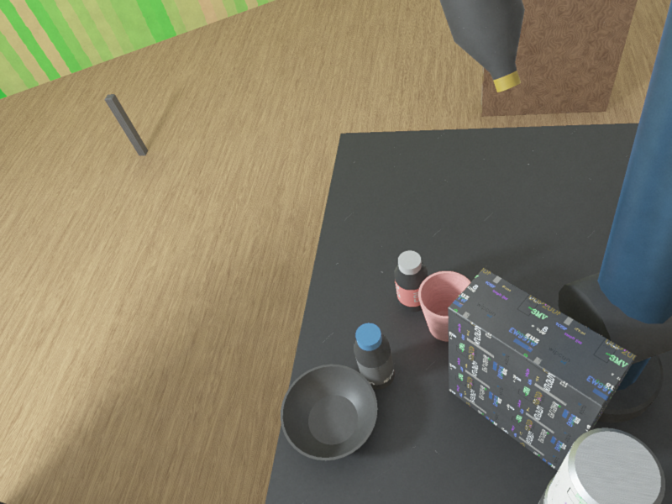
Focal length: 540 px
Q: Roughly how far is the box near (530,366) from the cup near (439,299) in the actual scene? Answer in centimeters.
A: 25.6
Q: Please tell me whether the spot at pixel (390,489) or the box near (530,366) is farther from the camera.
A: spot at pixel (390,489)
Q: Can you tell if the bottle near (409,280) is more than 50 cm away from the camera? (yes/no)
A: Yes
